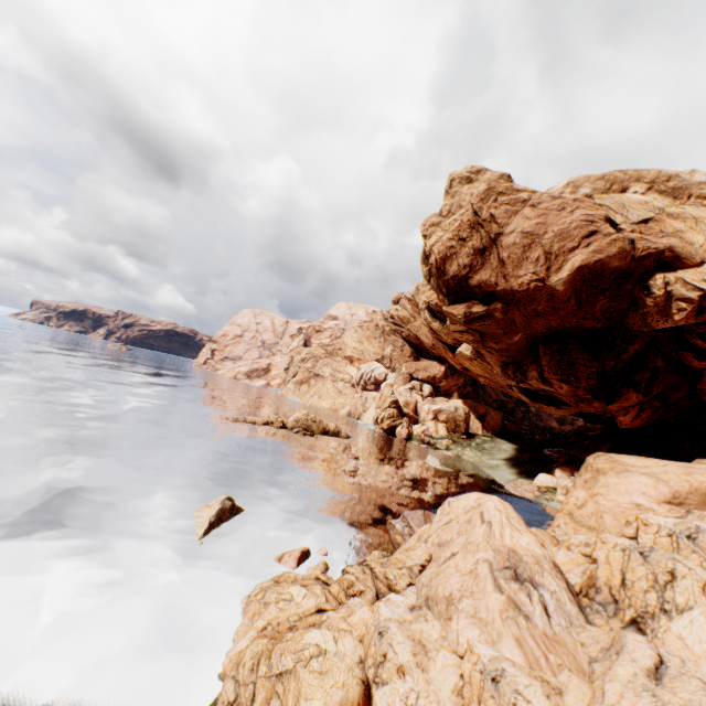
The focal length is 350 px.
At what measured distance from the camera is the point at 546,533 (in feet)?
34.9

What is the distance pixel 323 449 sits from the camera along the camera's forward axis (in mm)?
39375

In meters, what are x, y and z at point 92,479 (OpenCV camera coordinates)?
(-13.92, 6.74, 18.83)

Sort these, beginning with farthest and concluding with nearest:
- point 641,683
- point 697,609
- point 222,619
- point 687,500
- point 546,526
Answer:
point 546,526, point 222,619, point 687,500, point 697,609, point 641,683

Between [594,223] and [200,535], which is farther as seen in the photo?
[594,223]

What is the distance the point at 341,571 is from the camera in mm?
15578

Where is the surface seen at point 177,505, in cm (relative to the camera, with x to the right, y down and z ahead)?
(-906, 787, 1817)

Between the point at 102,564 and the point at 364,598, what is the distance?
985 cm

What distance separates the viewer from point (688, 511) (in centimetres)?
916

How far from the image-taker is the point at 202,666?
9406 mm

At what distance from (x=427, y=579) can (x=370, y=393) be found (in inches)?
2682

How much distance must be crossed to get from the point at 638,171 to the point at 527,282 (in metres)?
23.0

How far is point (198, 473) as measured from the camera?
2333cm

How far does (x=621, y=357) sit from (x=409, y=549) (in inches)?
1457

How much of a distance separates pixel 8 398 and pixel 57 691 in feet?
106

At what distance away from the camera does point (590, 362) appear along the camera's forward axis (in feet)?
123

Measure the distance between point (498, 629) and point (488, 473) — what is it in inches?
1809

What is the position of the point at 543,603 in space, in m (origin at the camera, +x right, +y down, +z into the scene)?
(3.88, 5.12, 7.20)

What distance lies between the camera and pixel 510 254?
115 feet

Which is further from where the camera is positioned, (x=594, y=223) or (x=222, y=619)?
(x=594, y=223)

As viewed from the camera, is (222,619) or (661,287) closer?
(222,619)

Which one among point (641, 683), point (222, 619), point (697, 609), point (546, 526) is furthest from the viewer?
point (546, 526)

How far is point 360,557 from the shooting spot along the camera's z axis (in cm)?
1720
